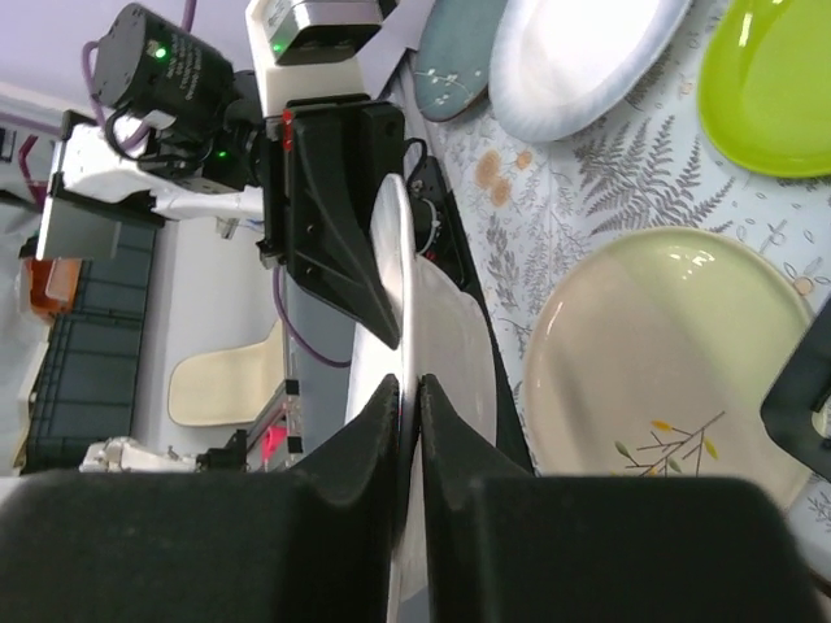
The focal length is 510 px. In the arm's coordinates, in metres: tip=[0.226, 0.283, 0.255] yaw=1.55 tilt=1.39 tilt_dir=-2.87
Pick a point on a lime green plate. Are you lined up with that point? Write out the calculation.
Lime green plate: at (766, 72)
Where the gripper would land if lowered vertically: (778, 438)
Gap right in the image ~ 0.045 m (measured parallel to the ground, though from here the point appears left of the landing spot)
Gap up in the image ~ 0.206 m
Image right, in the arm's axes = (cos(yaw), sin(yaw)) = (cos(1.55), sin(1.55)) = (0.021, 1.000)
Image up, in the arm's axes = (-sin(yaw), cos(yaw)) = (-1.000, 0.021)
Move = gap right * image right + gap up * image up = 0.045 * (0.021, 1.000) + 0.206 * (-1.000, 0.021) = (-0.205, 0.049) m
New position = tip + move = (0.226, 0.283) + (-0.205, 0.049) = (0.021, 0.332) m
Length of the move = sqrt((-0.205)**2 + 0.049**2) = 0.211 m
Lined up (within 0.02 m)? 0.211 >= 0.02, so no
